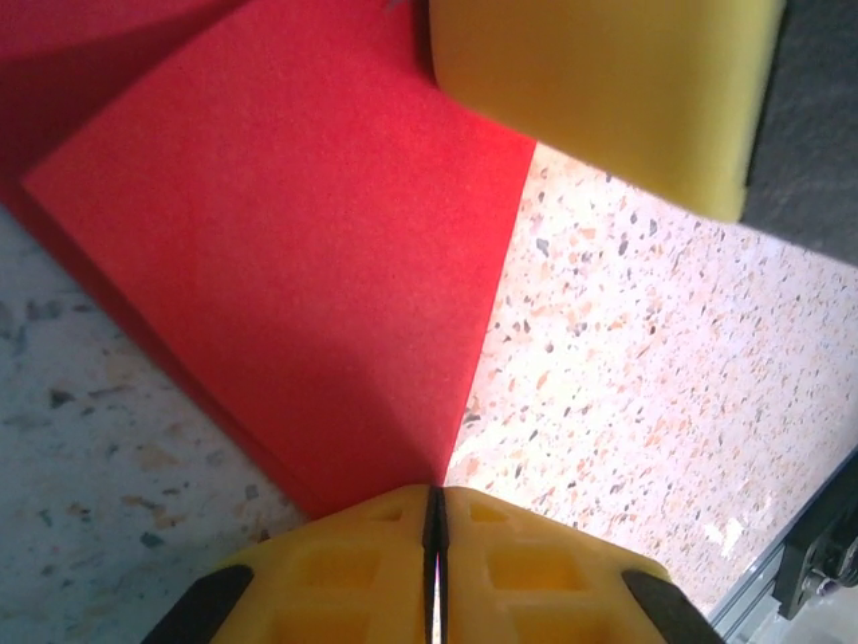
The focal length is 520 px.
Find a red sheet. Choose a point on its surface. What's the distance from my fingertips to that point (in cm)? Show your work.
Where the fingertips would meet: at (436, 513), depth ≈ 9.3 cm
Red sheet: at (282, 207), depth ≈ 6.2 cm
Ahead = object depth - fingertip depth = 6.2 - 9.3 = -3.1 cm
Right of the fingertips ≈ -1.9 cm
Down from the fingertips ≈ -4.8 cm
Distance = √(ahead² + right² + down²) = √((-3.1)² + (-1.9)² + (-4.8)²) = 6.0 cm
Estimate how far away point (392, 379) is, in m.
0.080
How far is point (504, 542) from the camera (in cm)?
7.0
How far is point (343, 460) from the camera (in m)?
0.079
